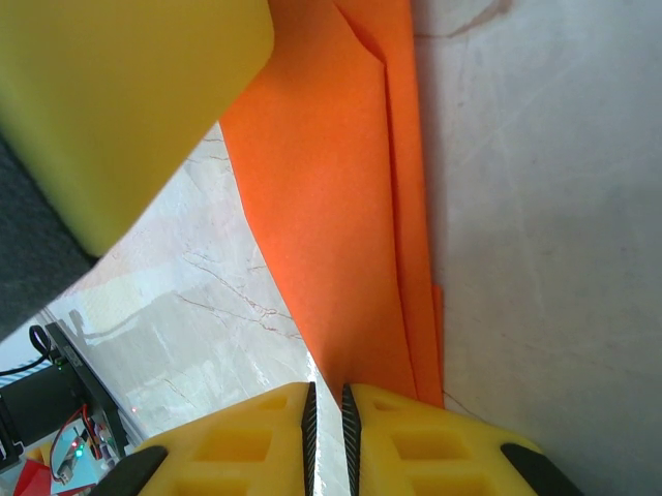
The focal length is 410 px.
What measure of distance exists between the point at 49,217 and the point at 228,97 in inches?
0.97

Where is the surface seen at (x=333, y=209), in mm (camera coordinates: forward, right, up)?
(72, 1, 7)

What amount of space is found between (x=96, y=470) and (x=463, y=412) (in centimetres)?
51.6

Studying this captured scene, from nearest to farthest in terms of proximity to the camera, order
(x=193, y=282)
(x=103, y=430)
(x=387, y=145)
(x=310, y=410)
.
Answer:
(x=387, y=145) < (x=310, y=410) < (x=193, y=282) < (x=103, y=430)

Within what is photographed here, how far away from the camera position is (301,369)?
4.21 inches

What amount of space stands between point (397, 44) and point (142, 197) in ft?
0.129

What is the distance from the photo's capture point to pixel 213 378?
156 mm

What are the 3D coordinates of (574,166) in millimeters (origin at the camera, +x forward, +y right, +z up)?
(47, 29, 10)

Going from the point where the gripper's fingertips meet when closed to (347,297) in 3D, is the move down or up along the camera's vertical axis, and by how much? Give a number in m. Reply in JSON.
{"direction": "up", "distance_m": 0.026}

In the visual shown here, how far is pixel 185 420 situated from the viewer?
0.668ft

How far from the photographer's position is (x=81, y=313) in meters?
0.326

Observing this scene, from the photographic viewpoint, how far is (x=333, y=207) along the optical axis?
0.234 ft

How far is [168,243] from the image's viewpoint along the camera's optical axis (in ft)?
0.469

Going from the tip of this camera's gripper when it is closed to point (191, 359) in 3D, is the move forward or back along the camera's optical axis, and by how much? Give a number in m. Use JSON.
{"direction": "forward", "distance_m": 0.074}

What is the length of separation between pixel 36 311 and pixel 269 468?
3.6 centimetres

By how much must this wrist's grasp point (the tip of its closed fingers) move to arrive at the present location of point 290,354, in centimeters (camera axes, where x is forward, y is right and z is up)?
(1.6, -1.1, 0.7)

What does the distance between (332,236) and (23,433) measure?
44.2 centimetres

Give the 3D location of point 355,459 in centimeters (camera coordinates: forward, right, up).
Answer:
(7.5, 0.5, -3.9)

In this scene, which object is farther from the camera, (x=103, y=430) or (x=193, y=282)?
(x=103, y=430)

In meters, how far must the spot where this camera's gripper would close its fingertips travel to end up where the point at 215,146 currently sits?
0.068

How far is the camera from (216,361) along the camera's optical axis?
0.484 ft

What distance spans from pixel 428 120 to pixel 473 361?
0.128ft

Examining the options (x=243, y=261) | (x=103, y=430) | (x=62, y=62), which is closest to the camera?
(x=62, y=62)

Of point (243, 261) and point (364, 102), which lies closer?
point (364, 102)

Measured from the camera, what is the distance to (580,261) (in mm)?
50

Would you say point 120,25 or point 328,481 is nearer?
point 120,25

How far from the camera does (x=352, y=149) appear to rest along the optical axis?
65 mm
